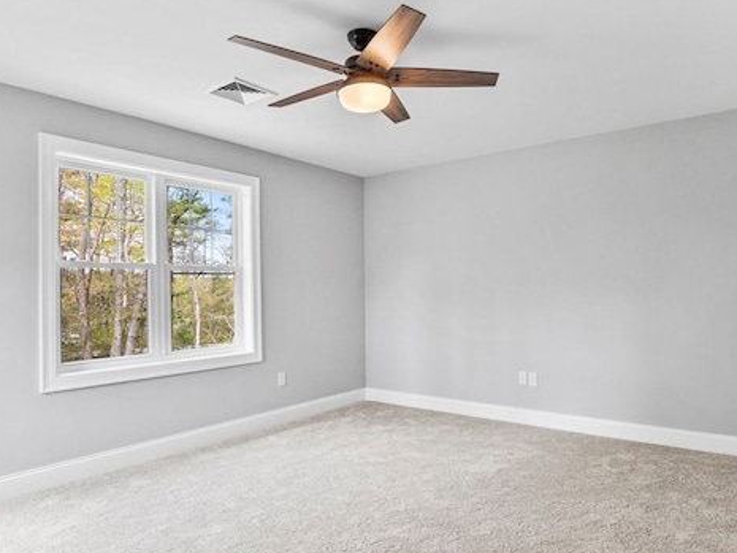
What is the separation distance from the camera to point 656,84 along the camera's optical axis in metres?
3.13

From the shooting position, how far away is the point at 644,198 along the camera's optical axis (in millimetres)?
3898

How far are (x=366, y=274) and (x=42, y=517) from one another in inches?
139

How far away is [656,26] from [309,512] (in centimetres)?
301

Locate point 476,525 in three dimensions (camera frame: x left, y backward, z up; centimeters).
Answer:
(-54, -253, -124)

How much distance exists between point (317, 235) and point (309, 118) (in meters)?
1.56

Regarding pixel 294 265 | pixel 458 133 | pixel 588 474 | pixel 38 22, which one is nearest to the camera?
pixel 38 22

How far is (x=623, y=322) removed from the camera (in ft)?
13.0

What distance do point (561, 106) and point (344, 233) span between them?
2.60 meters

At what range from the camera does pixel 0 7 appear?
2473 millimetres

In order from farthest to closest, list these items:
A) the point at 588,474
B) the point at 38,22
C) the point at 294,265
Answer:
the point at 294,265, the point at 588,474, the point at 38,22

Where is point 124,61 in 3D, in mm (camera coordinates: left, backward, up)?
(1293, -2961, 1149)

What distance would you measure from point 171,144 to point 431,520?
3213 millimetres

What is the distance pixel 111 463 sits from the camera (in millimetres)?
3606

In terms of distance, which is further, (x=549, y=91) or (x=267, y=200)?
(x=267, y=200)

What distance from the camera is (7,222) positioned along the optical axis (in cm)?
328

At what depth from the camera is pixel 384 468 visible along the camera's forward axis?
3424mm

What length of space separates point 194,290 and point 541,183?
3036 millimetres

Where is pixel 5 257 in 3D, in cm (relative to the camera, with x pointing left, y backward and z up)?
(211, -325, 11)

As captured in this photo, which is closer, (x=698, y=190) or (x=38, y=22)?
(x=38, y=22)

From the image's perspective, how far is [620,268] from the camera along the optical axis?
400 cm

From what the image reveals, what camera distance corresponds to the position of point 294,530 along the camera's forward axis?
258cm

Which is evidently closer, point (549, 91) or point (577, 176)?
point (549, 91)
